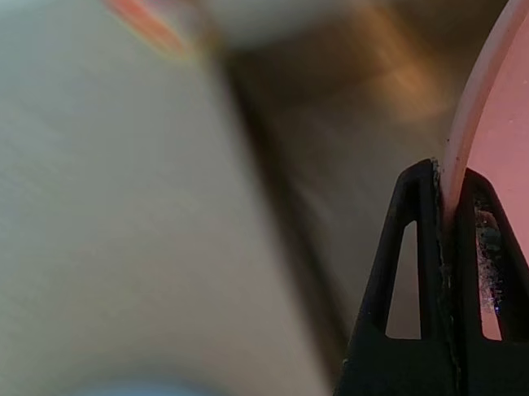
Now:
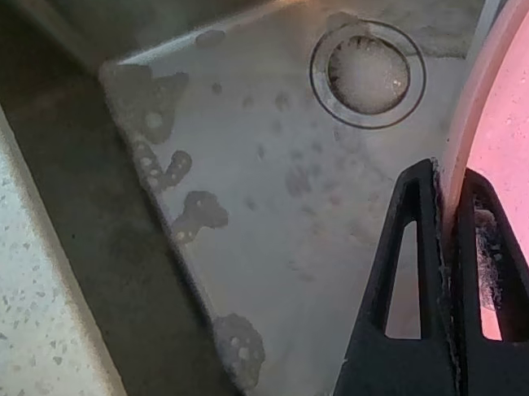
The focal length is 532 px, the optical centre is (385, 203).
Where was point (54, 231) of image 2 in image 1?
[302, 291]
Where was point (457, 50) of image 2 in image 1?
out of view
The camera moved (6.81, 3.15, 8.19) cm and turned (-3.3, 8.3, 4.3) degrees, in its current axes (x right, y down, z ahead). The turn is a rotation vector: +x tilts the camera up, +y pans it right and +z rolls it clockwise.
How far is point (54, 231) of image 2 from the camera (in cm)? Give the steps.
Same point in image 1: (302, 291)
Lens distortion: small
With the camera's turn undone = (302, 291) rotated by (3.3, -8.3, -4.3) degrees = (228, 271)
Disparity in x = 228 - 54 = 174 px
Pixels from centre = 228 - 385 = -157 px
Depth = (focal length * move right - pixels from centre * move ahead) / disparity = (532 * 6.81 - (-157) * 8.19) / 174 = (3622.92 - (-1285.83)) / 174 = 4908.75 / 174 = 28.2 cm
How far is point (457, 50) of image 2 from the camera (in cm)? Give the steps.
Same point in image 1: out of view, so can't triangulate
Depth by eye ~ 56.0 cm
